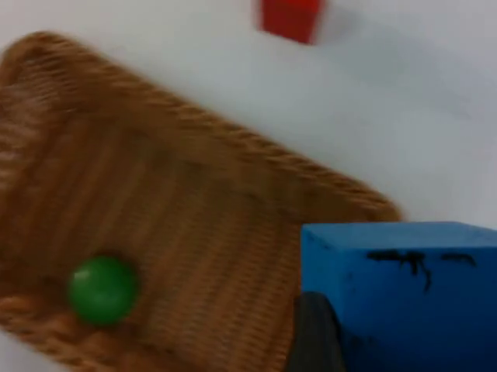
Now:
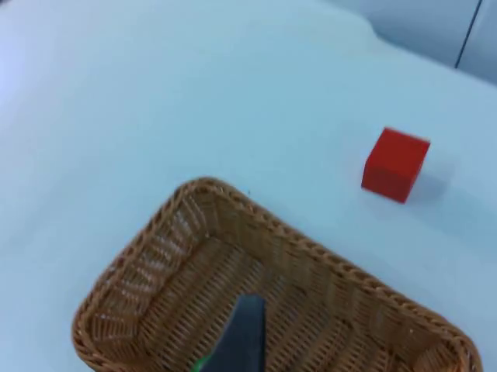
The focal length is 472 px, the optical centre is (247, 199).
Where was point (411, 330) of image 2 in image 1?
[328, 201]
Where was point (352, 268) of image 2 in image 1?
[252, 135]
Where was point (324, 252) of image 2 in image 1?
[216, 119]
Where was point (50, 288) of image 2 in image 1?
out of view
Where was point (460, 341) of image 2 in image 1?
[383, 208]
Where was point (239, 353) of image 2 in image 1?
on the gripper
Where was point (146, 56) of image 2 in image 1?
out of view
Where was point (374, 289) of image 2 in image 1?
[282, 159]
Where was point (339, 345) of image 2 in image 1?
[248, 225]
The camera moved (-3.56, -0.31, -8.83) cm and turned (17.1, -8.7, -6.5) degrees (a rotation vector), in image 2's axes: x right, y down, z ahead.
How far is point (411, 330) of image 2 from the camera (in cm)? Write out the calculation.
In image 1: (328, 201)
Lens distortion: small
Corrected for the turn = (328, 201) rotated by (-17.1, 8.7, 6.5) degrees = (402, 364)
Disparity in y = 364 − 330 = 34 px
Pixels from centre = 364 − 199 = 165 px
Depth = (focal length × move down − pixels from centre × move ahead) ÷ disparity = (472 × (-0.31) − 165 × (-8.83)) ÷ 34 = (-146.32 − (-1456.95)) ÷ 34 = 1310.63 ÷ 34 = 38.5 cm
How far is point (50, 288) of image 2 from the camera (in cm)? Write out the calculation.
In image 1: out of view, so can't triangulate
Depth ≈ 47.8 cm
